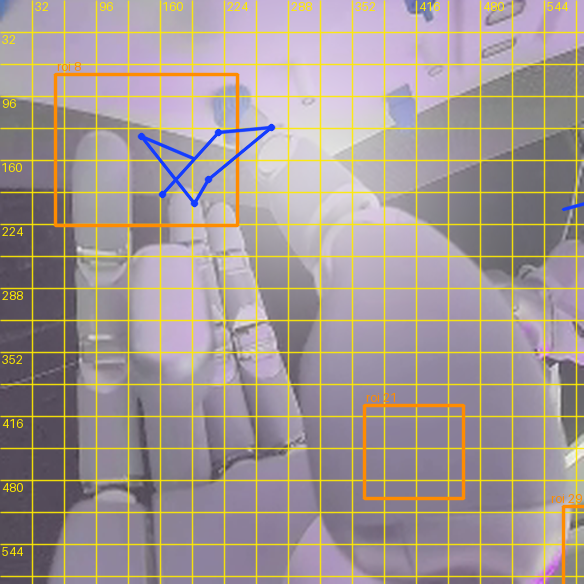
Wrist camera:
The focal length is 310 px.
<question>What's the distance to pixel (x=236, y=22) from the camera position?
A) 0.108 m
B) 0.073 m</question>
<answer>A) 0.108 m</answer>
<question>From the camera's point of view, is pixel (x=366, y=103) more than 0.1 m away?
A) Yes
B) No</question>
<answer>A) Yes</answer>
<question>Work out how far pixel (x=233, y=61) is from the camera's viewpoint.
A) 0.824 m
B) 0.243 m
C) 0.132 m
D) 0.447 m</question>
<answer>C) 0.132 m</answer>
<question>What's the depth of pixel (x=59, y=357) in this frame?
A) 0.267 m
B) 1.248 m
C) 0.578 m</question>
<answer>C) 0.578 m</answer>
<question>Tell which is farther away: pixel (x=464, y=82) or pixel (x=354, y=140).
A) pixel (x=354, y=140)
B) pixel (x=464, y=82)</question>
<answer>A) pixel (x=354, y=140)</answer>
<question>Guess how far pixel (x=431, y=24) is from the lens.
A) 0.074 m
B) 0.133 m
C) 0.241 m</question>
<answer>B) 0.133 m</answer>
